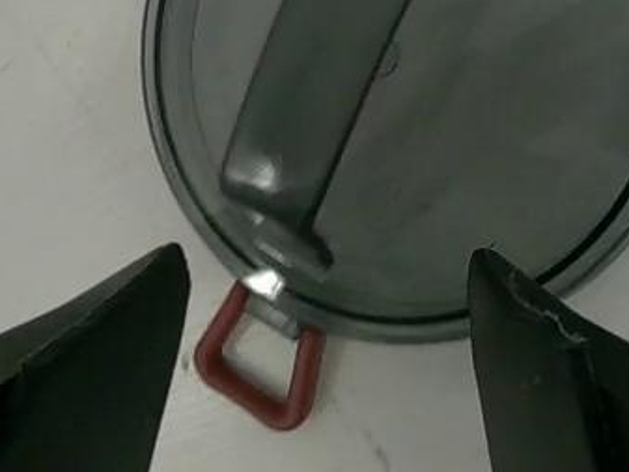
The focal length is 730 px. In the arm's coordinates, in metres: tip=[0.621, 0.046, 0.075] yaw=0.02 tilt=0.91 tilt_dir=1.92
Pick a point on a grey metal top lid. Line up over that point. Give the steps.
Grey metal top lid: pixel (424, 17)
Spot straight below the gripper: (385, 247)
Offset right in the image ≈ 0.010 m
Offset up in the image ≈ 0.056 m
Image right, in the arm's axes = (cos(yaw), sin(yaw)) = (cos(0.02), sin(0.02)) = (1.000, 0.020)
Image up, in the arm's axes = (-sin(yaw), cos(yaw)) = (-0.020, 1.000)
Move = offset right × image right + offset up × image up = 0.010 × (1.000, 0.020) + 0.056 × (-0.020, 1.000) = (0.009, 0.056) m
Target = tip + move = (0.621, 0.046) + (0.009, 0.056) = (0.630, 0.102) m
Distance to move = √(0.009² + 0.056²) = 0.057 m
Lined up to begin with (within 0.02 m)? 0.057 ≥ 0.02, so no
